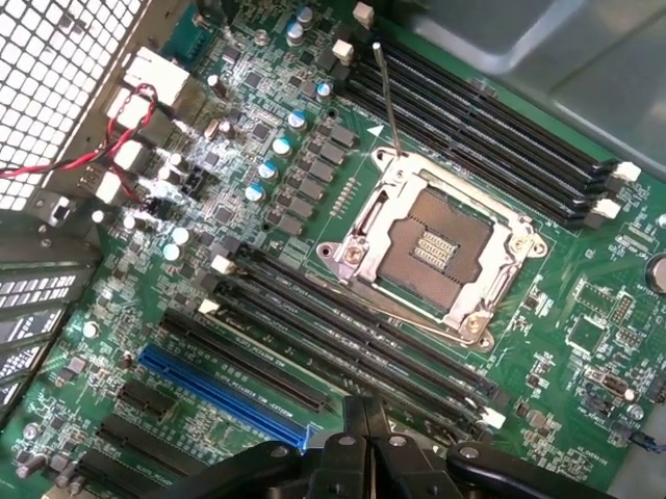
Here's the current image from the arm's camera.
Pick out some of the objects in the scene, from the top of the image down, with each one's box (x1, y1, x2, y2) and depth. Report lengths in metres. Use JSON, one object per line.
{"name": "green motherboard", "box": [0, 1, 666, 499], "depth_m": 0.212}
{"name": "blue-topped capacitor", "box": [297, 5, 314, 30], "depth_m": 0.199}
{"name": "blue-topped capacitor", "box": [286, 22, 305, 47], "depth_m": 0.200}
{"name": "black PCIe slot", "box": [383, 42, 609, 176], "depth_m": 0.205}
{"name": "black PCIe slot", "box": [351, 62, 607, 196], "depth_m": 0.210}
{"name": "black PCIe slot", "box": [350, 71, 596, 209], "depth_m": 0.206}
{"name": "blue-topped capacitor", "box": [316, 82, 333, 102], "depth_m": 0.200}
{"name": "black PCIe slot", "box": [347, 82, 585, 227], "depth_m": 0.205}
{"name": "blue-topped capacitor", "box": [287, 110, 307, 132], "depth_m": 0.199}
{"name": "blue-topped capacitor", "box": [272, 137, 291, 157], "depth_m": 0.199}
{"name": "blue-topped capacitor", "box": [258, 160, 279, 181], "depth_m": 0.199}
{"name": "blue-topped capacitor", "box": [245, 183, 266, 203], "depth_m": 0.199}
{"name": "black PCIe slot", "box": [230, 284, 479, 434], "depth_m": 0.208}
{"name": "black PCIe slot", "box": [219, 293, 469, 442], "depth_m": 0.206}
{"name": "black PCIe slot", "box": [160, 309, 327, 412], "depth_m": 0.200}
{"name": "blue PCIe slot", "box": [138, 344, 307, 448], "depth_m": 0.196}
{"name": "black RAM slot", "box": [118, 379, 175, 419], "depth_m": 0.197}
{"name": "black RAM slot", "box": [97, 414, 207, 477], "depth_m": 0.195}
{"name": "black PCIe slot", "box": [76, 449, 161, 499], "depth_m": 0.195}

